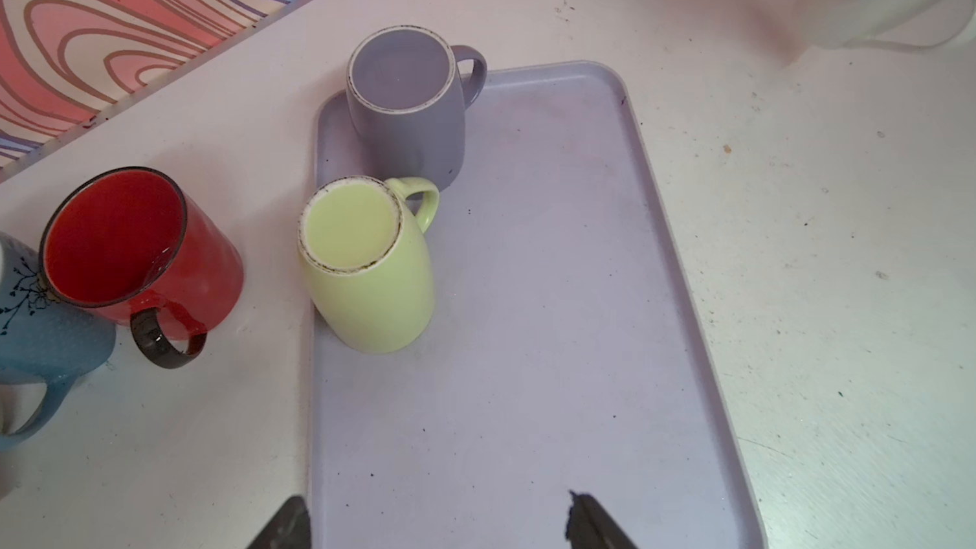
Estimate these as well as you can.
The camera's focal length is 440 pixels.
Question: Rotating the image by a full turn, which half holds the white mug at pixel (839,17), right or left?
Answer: Right.

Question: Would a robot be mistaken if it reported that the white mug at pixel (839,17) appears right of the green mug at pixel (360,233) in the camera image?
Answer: No.

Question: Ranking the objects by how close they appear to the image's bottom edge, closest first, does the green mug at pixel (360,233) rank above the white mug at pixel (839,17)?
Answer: Yes.

